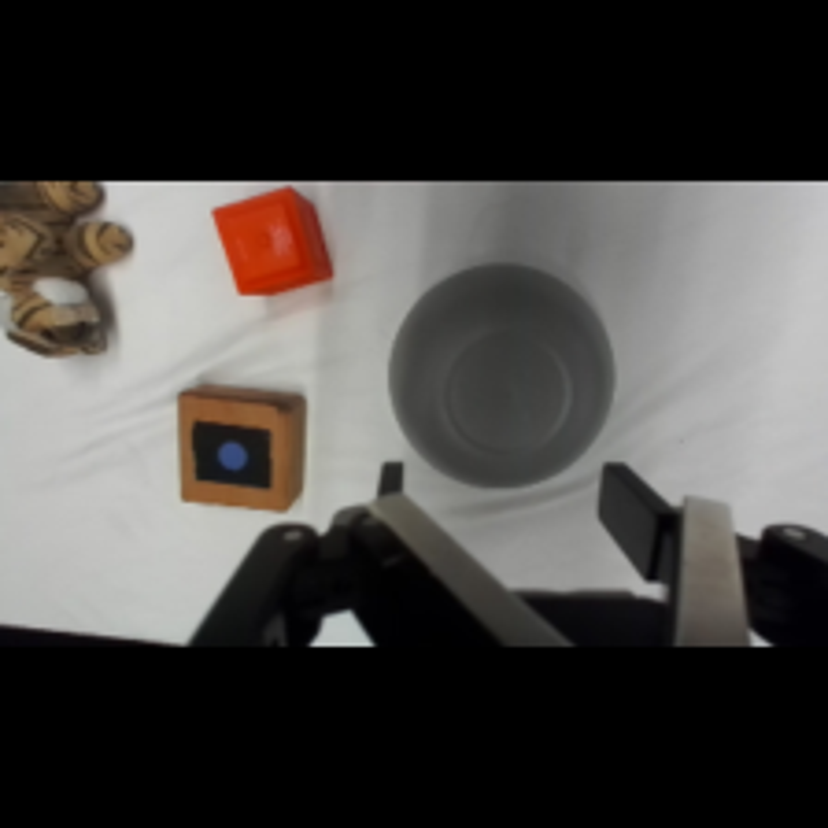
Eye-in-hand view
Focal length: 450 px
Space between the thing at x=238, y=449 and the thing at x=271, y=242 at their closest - 3.0 inches
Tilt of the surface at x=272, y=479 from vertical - 88 deg
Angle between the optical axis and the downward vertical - 13 deg
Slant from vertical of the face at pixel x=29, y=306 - 75 deg
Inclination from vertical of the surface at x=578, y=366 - 72 deg
